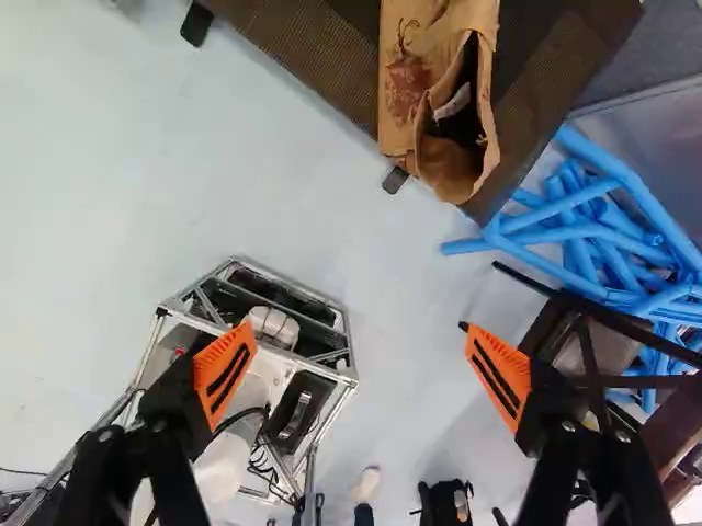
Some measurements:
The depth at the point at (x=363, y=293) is 125.9 centimeters.
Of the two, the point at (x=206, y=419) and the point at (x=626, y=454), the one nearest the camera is the point at (x=626, y=454).
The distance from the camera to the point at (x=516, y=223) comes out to 108.9 centimeters.
